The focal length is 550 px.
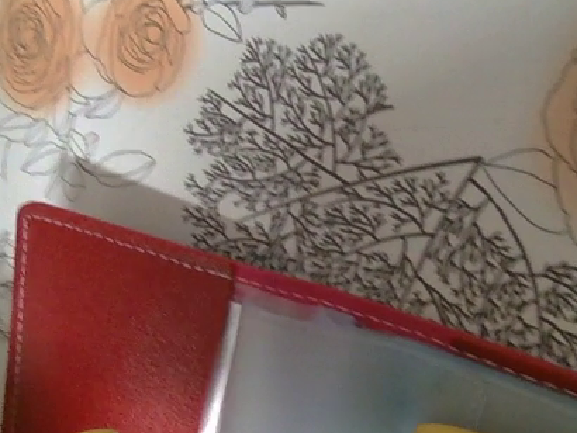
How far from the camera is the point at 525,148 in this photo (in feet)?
0.287

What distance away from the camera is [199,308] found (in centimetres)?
10.9

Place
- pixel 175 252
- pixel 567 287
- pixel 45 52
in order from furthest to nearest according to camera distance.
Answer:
1. pixel 45 52
2. pixel 175 252
3. pixel 567 287

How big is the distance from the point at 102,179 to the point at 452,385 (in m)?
0.094

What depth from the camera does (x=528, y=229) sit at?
0.088m

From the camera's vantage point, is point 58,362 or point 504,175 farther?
point 58,362

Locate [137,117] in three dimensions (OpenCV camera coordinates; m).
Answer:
(-0.035, -0.023, 0.128)

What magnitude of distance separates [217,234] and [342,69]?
1.69 inches

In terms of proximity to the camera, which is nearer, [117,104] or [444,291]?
[444,291]

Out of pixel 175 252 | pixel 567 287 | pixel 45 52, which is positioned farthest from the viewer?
pixel 45 52

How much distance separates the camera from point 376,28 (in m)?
0.098

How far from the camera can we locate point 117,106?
13.1cm

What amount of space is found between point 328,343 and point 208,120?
0.175 feet

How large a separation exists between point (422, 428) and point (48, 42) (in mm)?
128

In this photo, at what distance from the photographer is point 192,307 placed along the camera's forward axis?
110 millimetres

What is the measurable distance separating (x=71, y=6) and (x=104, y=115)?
1.17 inches

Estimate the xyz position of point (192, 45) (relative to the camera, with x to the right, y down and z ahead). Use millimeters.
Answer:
(-21, -37, 119)

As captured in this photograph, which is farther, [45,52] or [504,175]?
[45,52]

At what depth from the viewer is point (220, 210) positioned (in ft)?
0.387

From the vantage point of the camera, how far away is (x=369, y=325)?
97 millimetres

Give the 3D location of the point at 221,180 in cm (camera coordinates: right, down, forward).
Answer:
(-1.4, -0.8, 11.7)

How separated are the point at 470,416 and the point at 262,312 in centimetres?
4.0

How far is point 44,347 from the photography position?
5.10 inches
